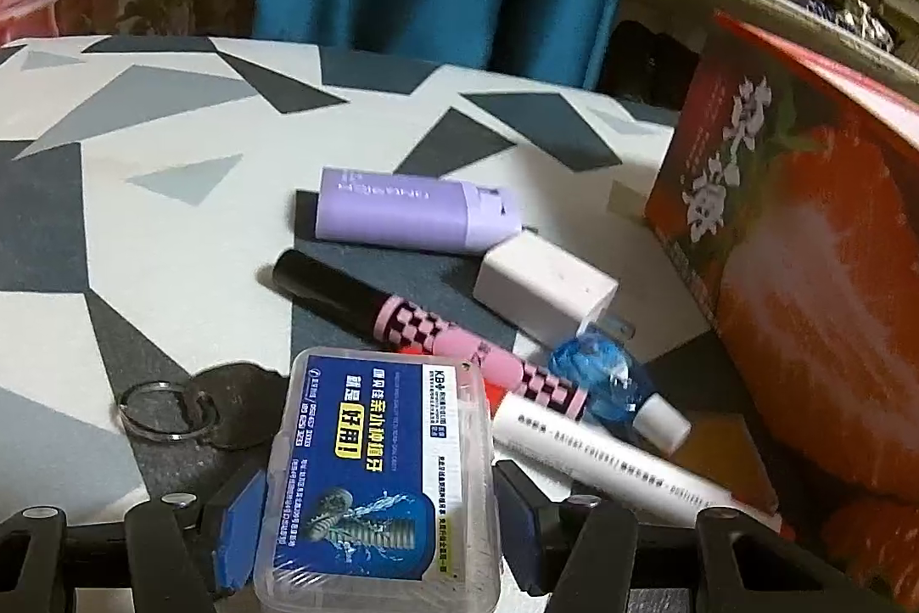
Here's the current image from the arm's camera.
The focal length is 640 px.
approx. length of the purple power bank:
9 cm
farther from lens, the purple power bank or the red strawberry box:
The purple power bank
